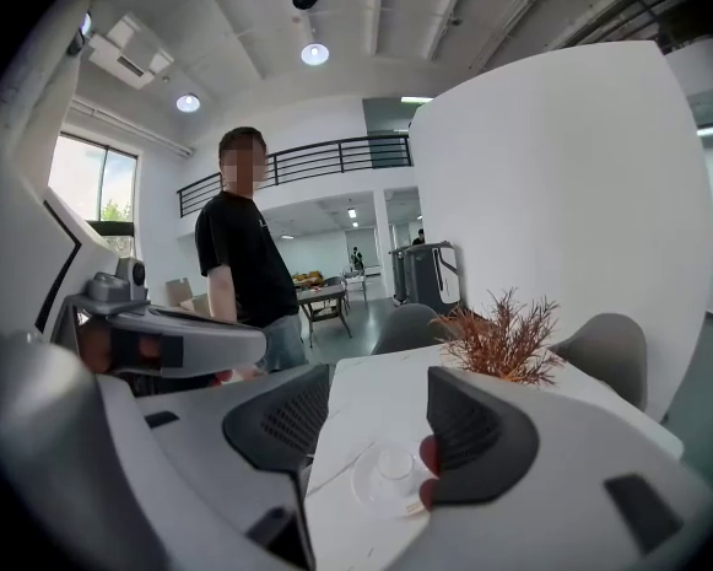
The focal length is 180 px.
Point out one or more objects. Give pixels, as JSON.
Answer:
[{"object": "cup", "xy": [395, 464]}]

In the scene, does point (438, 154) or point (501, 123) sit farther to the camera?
point (438, 154)

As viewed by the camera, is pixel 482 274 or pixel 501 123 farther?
pixel 482 274

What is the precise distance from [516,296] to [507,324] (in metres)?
1.671

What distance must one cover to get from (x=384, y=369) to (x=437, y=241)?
9.988 ft

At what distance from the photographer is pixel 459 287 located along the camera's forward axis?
237.3 centimetres

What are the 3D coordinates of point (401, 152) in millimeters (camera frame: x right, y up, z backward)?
(1007, 3099, -3639)

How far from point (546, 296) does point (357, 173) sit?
3.899 m

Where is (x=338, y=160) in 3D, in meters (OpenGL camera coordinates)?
(-0.462, 2.801, -3.662)

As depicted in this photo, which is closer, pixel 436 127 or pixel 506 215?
pixel 506 215

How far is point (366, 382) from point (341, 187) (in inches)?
156.22

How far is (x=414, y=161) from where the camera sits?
3.394m

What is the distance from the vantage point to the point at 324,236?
5.957 m

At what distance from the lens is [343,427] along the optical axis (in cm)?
35.7

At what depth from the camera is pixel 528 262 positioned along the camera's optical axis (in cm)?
114.8

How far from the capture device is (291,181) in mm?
3664

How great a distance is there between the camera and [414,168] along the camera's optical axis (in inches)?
138.16

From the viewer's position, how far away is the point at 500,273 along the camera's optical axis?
1.552 m
